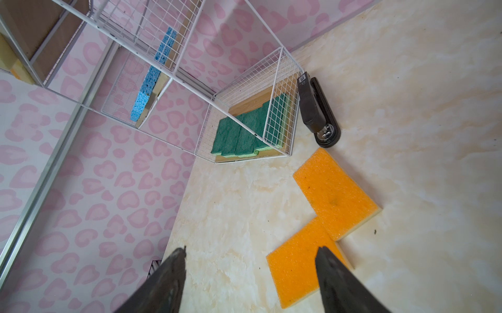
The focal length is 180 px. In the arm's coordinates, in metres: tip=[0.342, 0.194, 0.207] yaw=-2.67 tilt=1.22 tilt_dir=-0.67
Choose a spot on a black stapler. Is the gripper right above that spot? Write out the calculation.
Black stapler: pixel (316, 114)
Going straight down, the gripper lands at: (373, 265)
Error right in the image ≈ 0.005 m (measured parallel to the ground, though from here the point appears left of the landing spot)
Error up in the image ≈ 0.185 m
Image right, in the arm's axes = (cos(yaw), sin(yaw)) = (cos(-2.67), sin(-2.67)) = (-0.891, -0.454)
Image up, in the arm's axes = (-sin(yaw), cos(yaw)) = (0.454, -0.891)
Move = error right × image right + error up × image up = 0.005 × (-0.891, -0.454) + 0.185 × (0.454, -0.891) = (0.080, -0.167) m
Target = tip + move = (0.342, 0.194) + (0.080, -0.167) = (0.422, 0.027) m
Distance to move = √(0.080² + (-0.167)²) = 0.185 m
Lined up (within 0.02 m)? 0.185 ≥ 0.02, so no
